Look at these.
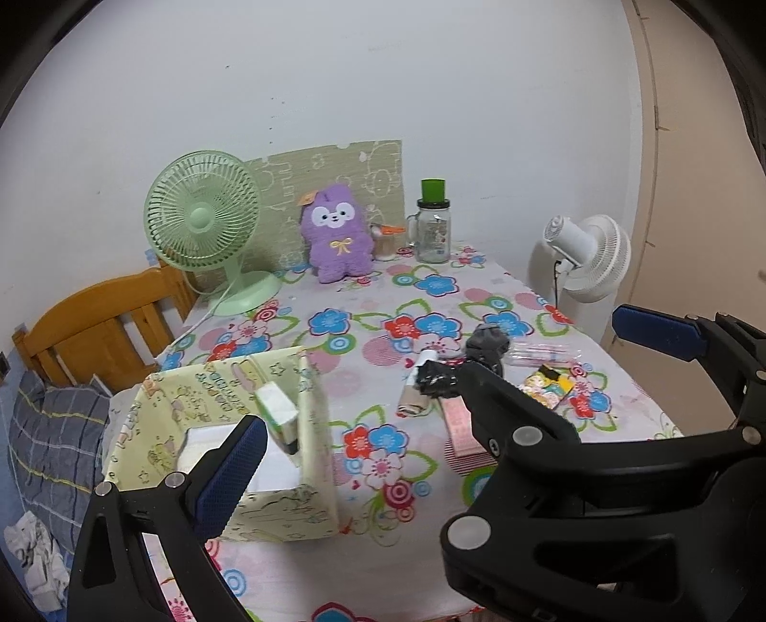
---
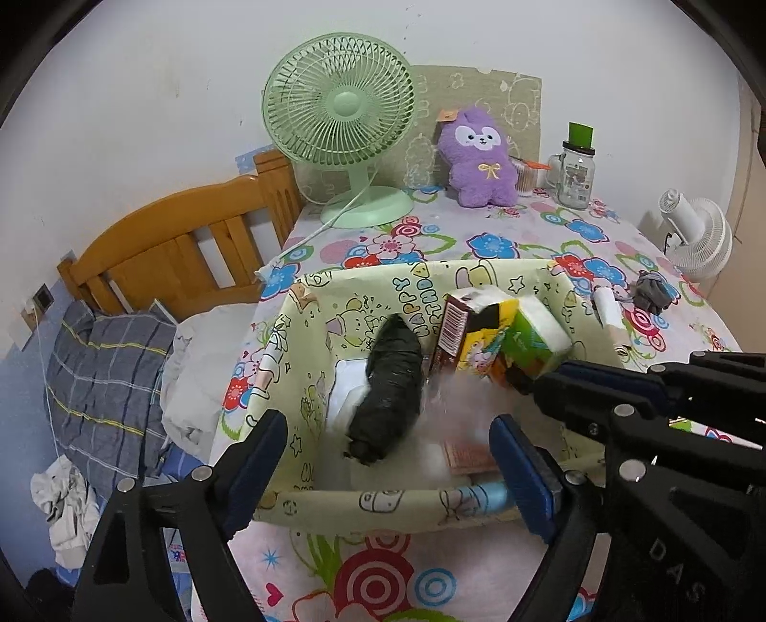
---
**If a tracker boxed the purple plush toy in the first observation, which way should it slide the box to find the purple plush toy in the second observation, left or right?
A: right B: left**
A

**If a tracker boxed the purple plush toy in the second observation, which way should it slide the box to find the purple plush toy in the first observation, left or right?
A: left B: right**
A

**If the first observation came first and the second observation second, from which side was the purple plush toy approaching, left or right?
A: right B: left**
B

